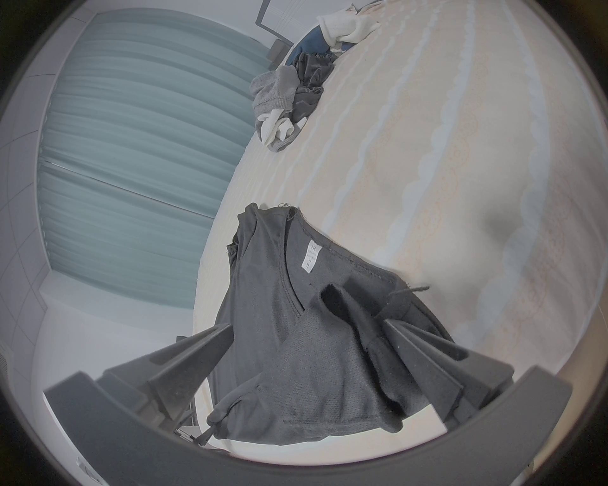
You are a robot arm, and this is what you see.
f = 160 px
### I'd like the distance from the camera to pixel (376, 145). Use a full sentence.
In this image, the depth of pixel (376, 145) is roughly 0.144 m.

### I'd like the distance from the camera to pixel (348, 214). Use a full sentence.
In this image, the depth of pixel (348, 214) is roughly 0.155 m.

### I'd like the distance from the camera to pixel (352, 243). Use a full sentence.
In this image, the depth of pixel (352, 243) is roughly 0.143 m.

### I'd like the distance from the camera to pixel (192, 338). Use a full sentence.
In this image, the depth of pixel (192, 338) is roughly 0.062 m.

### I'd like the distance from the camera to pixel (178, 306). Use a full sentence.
In this image, the depth of pixel (178, 306) is roughly 2.051 m.

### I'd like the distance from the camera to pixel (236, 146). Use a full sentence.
In this image, the depth of pixel (236, 146) is roughly 1.285 m.

